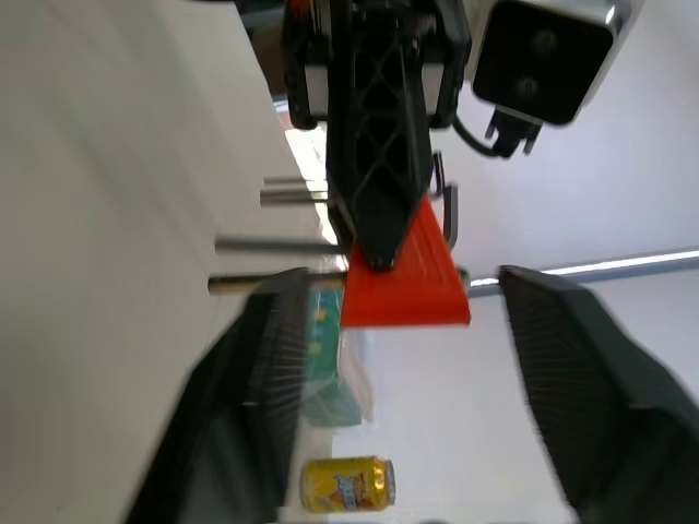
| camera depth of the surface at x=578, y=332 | 7.0 centimetres |
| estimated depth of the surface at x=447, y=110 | 16.1 centimetres |
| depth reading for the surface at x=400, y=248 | 11.3 centimetres |
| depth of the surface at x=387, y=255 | 11.0 centimetres |
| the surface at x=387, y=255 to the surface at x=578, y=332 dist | 5.0 centimetres |
